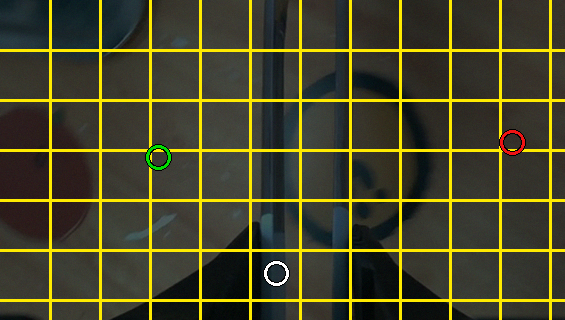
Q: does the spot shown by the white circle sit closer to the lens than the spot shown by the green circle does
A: yes
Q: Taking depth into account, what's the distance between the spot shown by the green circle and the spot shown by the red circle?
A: It's about 7.6 inches.
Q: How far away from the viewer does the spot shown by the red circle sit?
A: Close to 8.9 inches.
